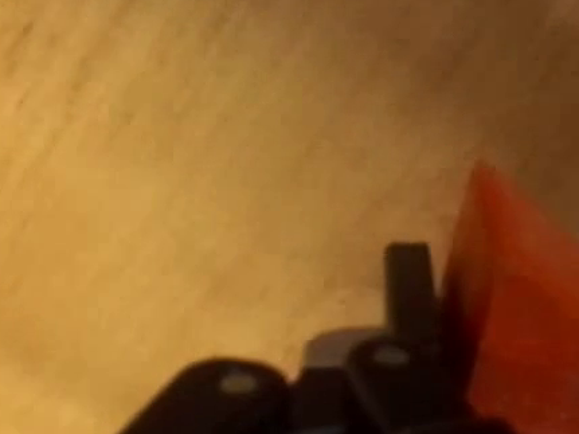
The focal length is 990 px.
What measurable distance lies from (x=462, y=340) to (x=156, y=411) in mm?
50

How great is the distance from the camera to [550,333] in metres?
0.134

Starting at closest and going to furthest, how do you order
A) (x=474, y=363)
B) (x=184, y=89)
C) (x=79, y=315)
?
(x=474, y=363) → (x=184, y=89) → (x=79, y=315)

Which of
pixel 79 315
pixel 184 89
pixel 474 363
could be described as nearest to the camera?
pixel 474 363

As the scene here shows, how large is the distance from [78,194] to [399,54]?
0.226 feet

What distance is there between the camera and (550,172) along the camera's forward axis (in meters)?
0.190

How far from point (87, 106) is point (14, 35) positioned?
1.8 cm

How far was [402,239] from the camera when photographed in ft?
0.648

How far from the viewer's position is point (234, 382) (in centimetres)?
11.6

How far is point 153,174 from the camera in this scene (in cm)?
19.6

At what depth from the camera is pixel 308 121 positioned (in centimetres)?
18.9

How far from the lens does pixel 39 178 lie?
199mm

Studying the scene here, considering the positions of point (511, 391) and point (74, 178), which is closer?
point (511, 391)

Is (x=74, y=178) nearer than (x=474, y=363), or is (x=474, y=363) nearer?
(x=474, y=363)

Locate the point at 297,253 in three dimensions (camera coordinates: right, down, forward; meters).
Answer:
(0.002, 0.007, 0.201)

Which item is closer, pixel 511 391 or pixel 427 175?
pixel 511 391

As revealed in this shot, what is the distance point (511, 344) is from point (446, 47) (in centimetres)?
6.7

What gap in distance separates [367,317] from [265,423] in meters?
0.095

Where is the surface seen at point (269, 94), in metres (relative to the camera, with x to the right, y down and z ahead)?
(-0.004, -0.023, 0.188)

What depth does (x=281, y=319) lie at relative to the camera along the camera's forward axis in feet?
0.680

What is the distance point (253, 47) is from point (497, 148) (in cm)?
5.0

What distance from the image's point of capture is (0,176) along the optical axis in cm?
19.9

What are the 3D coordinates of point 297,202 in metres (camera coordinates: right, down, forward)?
(0.002, -0.003, 0.196)
